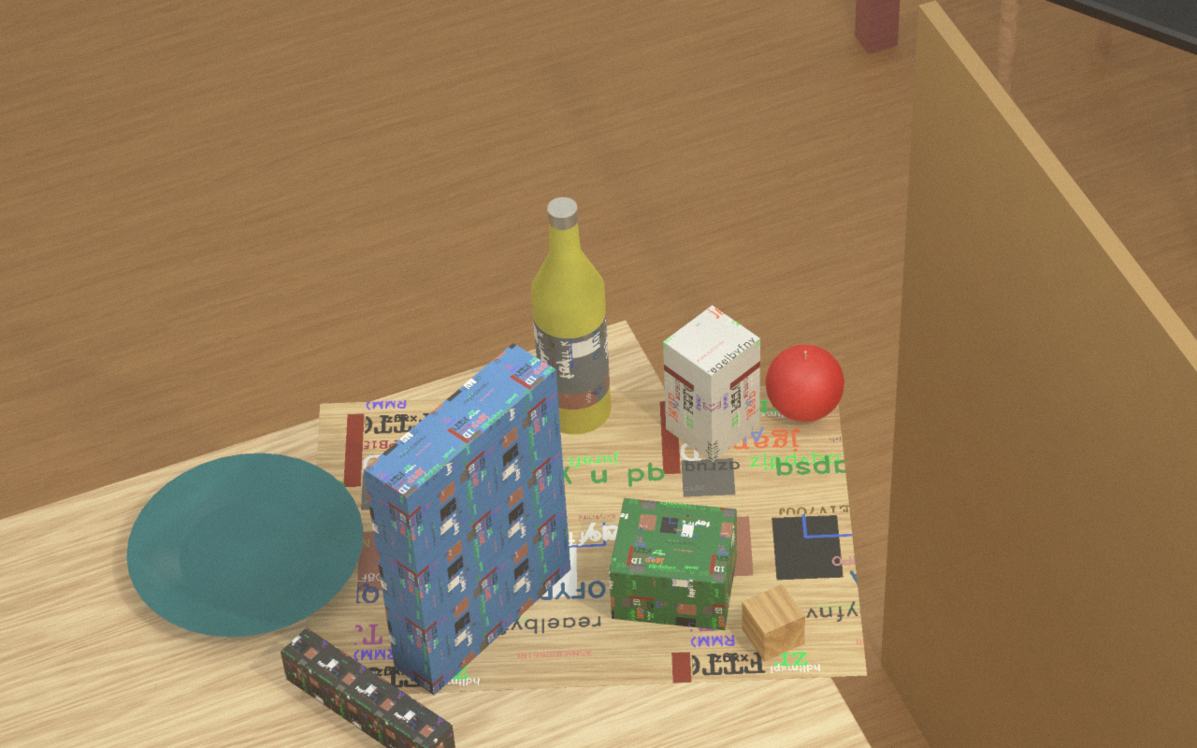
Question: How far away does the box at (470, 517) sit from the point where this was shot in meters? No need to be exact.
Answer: 2.7

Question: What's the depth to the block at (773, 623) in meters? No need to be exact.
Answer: 2.8

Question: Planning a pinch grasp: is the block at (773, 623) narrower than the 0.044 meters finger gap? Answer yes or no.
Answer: No.

